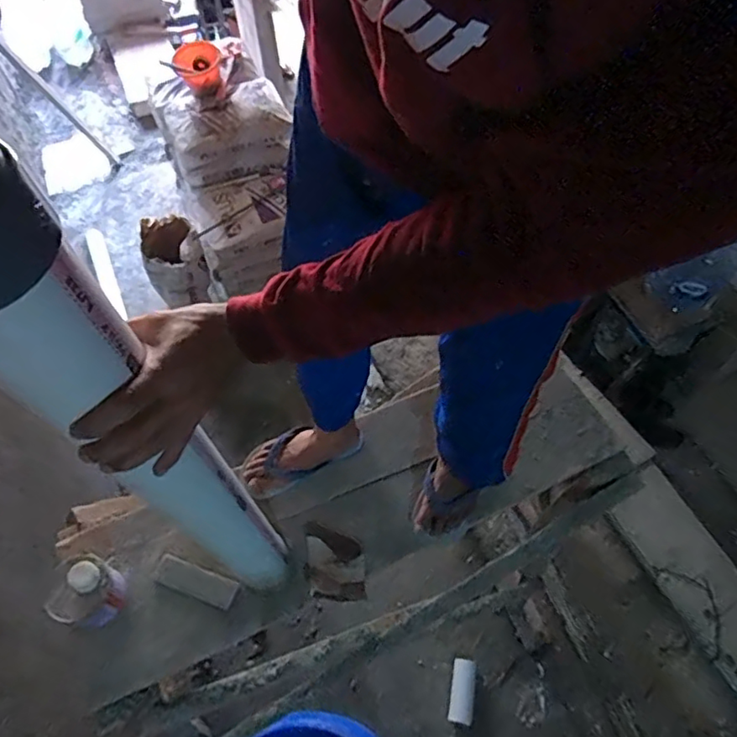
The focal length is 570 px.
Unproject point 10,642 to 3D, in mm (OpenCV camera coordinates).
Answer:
(-759, 581, 1211)

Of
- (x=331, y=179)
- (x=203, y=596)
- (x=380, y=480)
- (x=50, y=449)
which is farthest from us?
(x=50, y=449)

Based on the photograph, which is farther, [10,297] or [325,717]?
[325,717]

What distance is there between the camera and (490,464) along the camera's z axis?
88.0 centimetres

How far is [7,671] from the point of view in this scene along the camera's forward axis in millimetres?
1174

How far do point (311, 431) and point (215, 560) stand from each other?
0.984 ft

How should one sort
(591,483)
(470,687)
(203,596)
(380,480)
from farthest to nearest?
(470,687) > (591,483) > (380,480) > (203,596)

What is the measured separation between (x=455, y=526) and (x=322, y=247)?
2.154 ft

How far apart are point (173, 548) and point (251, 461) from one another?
0.695 feet

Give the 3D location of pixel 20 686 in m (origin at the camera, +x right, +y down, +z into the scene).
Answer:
(-0.721, 0.658, 1.184)

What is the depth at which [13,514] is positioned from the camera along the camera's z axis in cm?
139.4

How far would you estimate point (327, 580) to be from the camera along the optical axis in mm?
1045

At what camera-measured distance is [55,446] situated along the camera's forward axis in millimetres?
1579

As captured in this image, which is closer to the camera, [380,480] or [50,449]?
[380,480]

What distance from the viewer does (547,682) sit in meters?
2.53

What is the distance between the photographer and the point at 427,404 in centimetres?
120.0

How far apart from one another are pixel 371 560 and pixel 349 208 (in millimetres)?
682

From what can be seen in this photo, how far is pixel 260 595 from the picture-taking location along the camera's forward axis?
1.03 meters

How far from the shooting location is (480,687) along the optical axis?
2.53 m

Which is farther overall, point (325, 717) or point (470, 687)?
point (470, 687)

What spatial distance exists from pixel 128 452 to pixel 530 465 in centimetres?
92.9

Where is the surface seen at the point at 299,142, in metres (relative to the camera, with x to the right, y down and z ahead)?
(-0.074, -0.242, 0.612)

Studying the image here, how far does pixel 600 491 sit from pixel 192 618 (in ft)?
2.89
